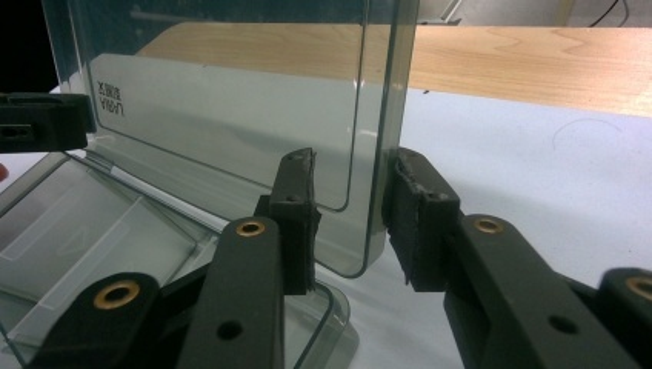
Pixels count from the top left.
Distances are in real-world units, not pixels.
distance from the spot at pixel (x=57, y=348) to the spot at pixel (x=548, y=131)?
=> ~17.6 cm
Give the 3D distance separating the spot at pixel (x=586, y=77) and the spot at pixel (x=91, y=157).
=> ~28.0 cm
How far is it from the spot at pixel (x=143, y=254) over to the spot at pixel (x=460, y=237)?
=> ~13.2 cm
how far away is the spot at pixel (x=586, y=77) from the camera in this shot
=> ~18.6 cm
Tell which is farther away: the spot at pixel (x=546, y=229) or the spot at pixel (x=548, y=131).
=> The spot at pixel (x=548, y=131)
What's the camera depth reading for the spot at pixel (x=143, y=254)?
=> ~14.5 cm
